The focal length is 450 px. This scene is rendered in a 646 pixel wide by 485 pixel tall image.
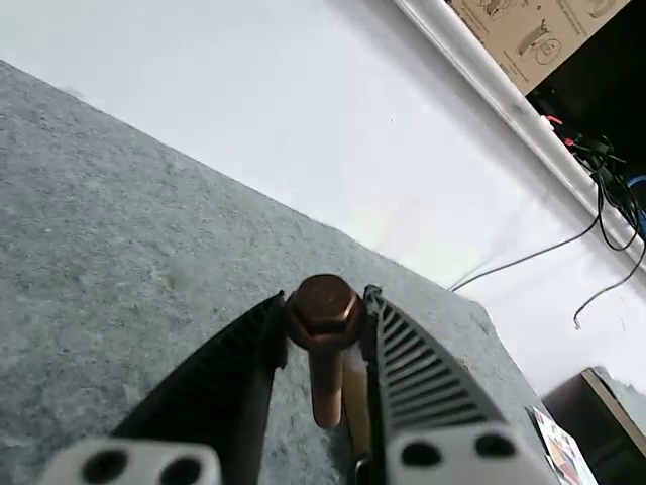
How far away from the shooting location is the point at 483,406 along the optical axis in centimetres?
8.7

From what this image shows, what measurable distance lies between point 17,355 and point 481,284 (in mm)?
696

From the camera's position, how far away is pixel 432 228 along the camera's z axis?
2.128 ft

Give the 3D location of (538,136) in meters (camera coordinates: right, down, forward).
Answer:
(0.271, -0.133, 0.574)

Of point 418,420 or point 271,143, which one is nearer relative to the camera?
point 418,420

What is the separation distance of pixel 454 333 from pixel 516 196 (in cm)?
21.7

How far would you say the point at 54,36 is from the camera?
363 millimetres

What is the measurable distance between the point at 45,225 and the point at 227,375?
0.23m

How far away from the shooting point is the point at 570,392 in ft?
3.96

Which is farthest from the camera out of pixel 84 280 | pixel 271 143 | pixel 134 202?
pixel 271 143

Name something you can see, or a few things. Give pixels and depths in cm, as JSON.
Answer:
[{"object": "copper-coloured bolt", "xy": [326, 345], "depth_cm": 11.4}]

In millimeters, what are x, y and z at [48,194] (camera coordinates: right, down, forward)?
(-176, -31, 294)

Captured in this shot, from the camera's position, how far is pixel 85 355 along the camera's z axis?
9.16 inches

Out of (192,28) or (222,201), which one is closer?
(192,28)

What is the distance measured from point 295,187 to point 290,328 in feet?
1.39

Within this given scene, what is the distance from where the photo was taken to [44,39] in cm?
36.3

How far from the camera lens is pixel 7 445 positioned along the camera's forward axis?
0.18 meters

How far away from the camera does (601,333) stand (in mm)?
1018
